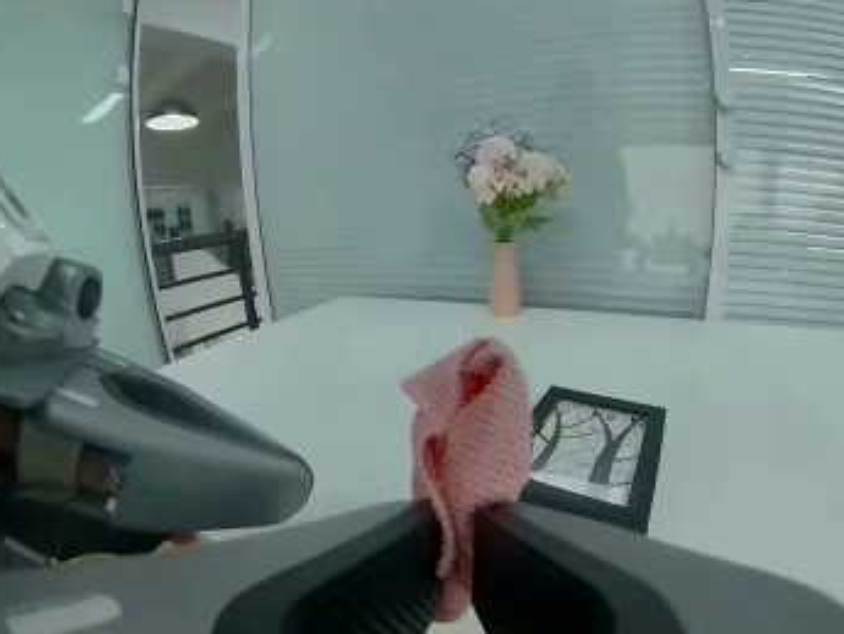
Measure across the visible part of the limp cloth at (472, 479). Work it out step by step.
True size: about 3.4 cm
Opposite edges: (415, 486), (530, 473)
Apparent size = sqrt((530 - 415)^2 + (486 - 473)^2) = 116 px
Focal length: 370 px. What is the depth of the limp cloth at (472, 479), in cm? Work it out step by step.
Distance from the camera = focal length * true size / apparent size = 370 * 3.4 / 116 = 10.8 cm
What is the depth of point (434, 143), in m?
0.70
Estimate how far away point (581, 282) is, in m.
0.67
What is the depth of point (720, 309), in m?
0.56
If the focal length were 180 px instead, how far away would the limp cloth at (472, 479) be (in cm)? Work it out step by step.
Distance from the camera = focal length * true size / apparent size = 180 * 3.4 / 116 = 5.3 cm
